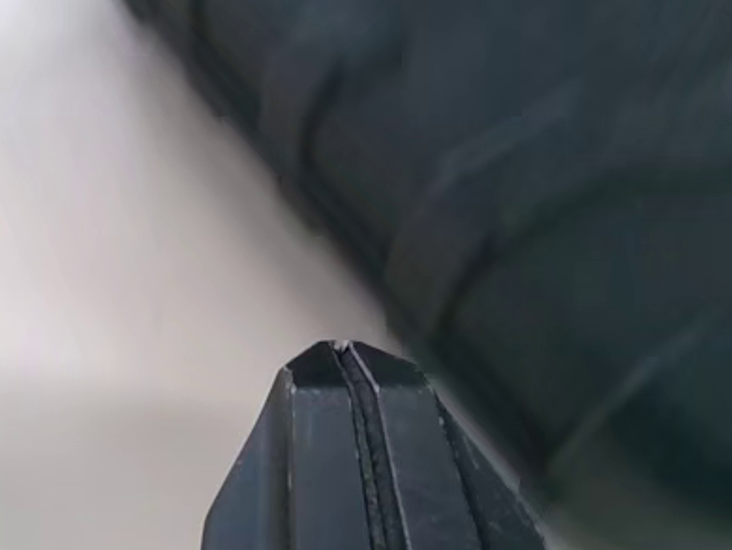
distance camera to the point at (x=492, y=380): 0.133 m.
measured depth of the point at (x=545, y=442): 0.127 m.
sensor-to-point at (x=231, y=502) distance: 0.063 m.
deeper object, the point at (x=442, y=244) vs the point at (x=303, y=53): The point at (x=303, y=53).
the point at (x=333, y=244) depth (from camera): 0.172 m.
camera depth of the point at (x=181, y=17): 0.188 m.
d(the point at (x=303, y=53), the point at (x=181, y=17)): 0.047 m.
